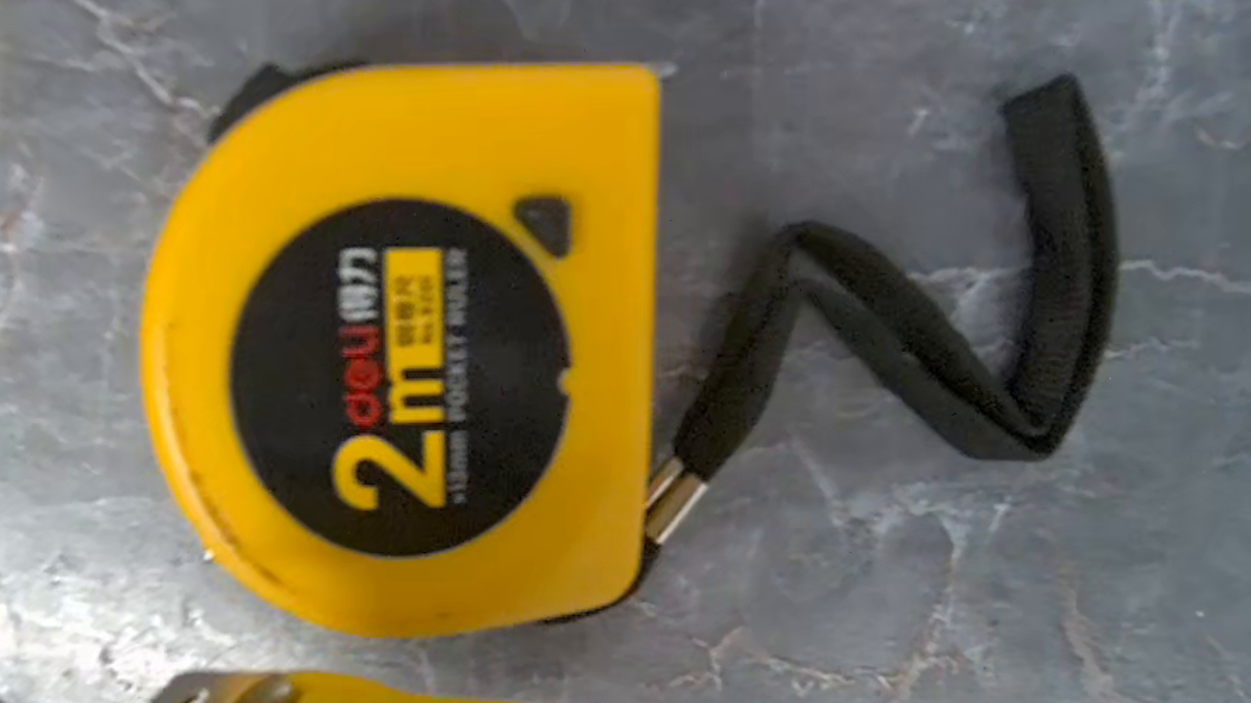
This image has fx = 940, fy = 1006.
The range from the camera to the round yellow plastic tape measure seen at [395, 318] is 9.7 centimetres.
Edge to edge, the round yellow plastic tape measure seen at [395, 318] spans 5.3 centimetres.
